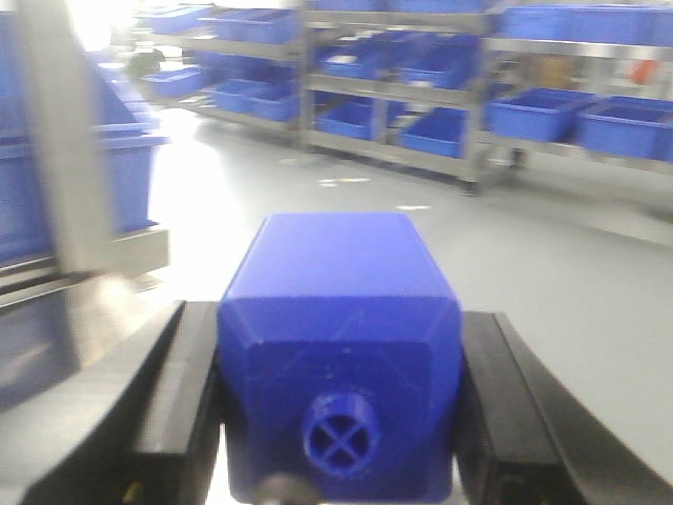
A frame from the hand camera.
* **depth to pixel (x=618, y=243) (meters):** 2.62
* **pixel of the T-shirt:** T-shirt not found
* **3D distance between pixel (x=280, y=318) and pixel (x=488, y=416) (meters):** 0.04
* **camera-to-deep-blue block at (x=333, y=264) distance (meters):** 0.10
